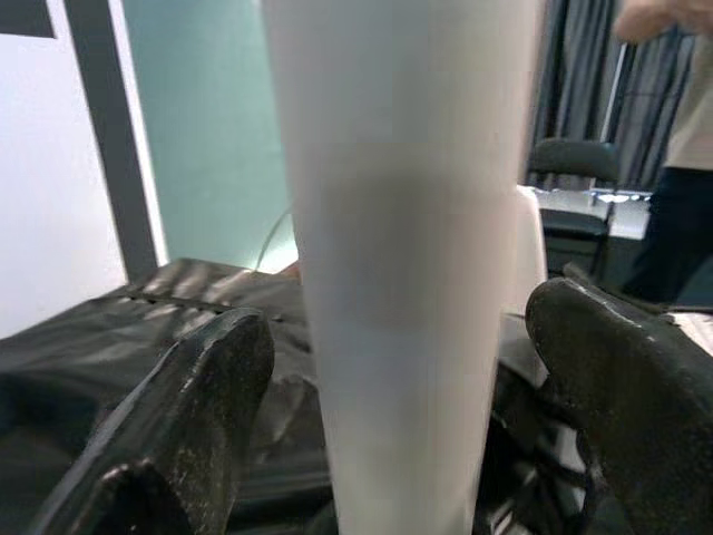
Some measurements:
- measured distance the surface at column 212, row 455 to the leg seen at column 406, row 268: 5 centimeters
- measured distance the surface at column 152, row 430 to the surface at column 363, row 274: 4 centimeters
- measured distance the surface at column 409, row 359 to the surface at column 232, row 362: 4 centimeters
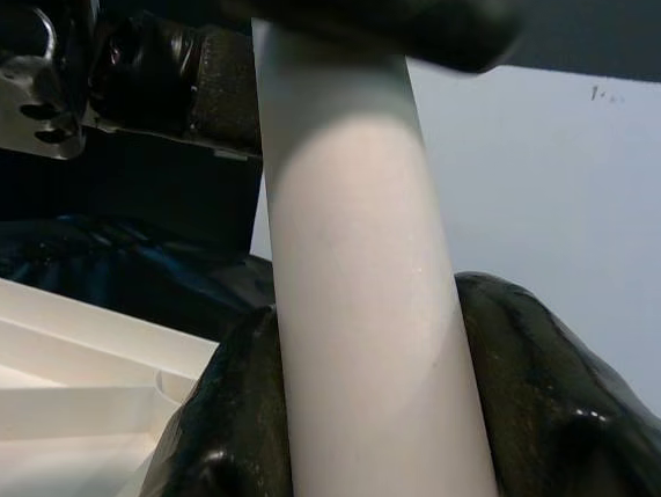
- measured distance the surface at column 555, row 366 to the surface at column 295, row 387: 4 centimeters
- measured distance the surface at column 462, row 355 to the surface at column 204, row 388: 4 centimeters
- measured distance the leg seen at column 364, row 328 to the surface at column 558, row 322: 3 centimeters
